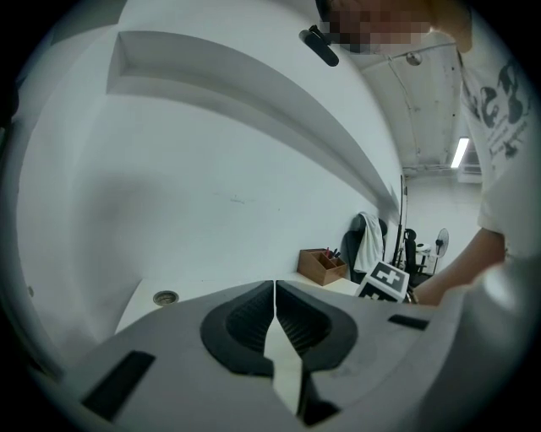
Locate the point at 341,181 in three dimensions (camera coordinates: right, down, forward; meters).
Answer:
(0.471, -0.228, 0.789)

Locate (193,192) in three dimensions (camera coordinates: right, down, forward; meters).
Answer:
(-0.240, -0.069, 0.352)

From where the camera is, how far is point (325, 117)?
0.478m

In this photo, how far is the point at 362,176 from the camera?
976 millimetres

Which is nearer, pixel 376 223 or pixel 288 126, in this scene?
pixel 288 126

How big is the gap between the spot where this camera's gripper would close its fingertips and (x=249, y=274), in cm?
41.4

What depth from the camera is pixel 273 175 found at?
0.502 m

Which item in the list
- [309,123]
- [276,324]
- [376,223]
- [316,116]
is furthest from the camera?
[376,223]

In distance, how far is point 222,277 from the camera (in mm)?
413

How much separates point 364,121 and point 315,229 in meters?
0.918

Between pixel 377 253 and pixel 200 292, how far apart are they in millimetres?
1100

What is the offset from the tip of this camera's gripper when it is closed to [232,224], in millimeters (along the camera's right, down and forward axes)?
(-143, -20, 315)

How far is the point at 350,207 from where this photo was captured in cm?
87.7

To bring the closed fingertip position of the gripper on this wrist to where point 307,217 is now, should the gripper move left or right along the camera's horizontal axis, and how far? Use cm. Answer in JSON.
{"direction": "right", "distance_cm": 16.9}

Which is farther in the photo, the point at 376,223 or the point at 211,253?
the point at 376,223

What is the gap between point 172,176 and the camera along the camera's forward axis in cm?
31.6

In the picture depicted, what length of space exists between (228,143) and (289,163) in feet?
0.894

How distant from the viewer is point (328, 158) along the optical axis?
0.702 meters

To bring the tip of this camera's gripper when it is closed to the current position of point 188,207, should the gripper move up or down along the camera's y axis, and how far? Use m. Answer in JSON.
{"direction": "up", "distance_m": 0.076}

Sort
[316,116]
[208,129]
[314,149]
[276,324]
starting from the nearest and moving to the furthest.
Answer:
1. [276,324]
2. [208,129]
3. [316,116]
4. [314,149]

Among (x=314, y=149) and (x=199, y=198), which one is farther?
(x=314, y=149)

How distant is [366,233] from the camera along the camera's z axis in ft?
2.645

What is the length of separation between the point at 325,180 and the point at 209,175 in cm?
59.8

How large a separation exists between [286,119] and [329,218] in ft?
1.935

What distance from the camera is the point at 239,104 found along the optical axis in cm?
40.2

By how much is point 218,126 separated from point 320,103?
1.378 feet

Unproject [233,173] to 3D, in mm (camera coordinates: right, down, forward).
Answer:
(-130, -144, 416)
